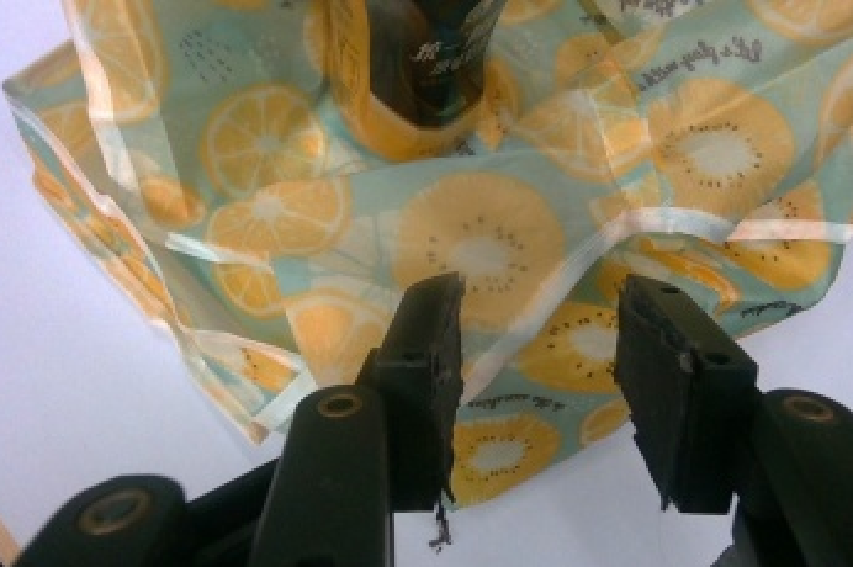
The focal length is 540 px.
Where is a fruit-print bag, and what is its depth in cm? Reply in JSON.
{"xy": [674, 154], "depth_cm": 15.7}
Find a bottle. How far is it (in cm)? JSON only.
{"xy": [405, 43], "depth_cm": 14.2}
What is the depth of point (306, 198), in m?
0.159
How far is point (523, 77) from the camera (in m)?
0.216
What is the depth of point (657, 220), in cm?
15.3
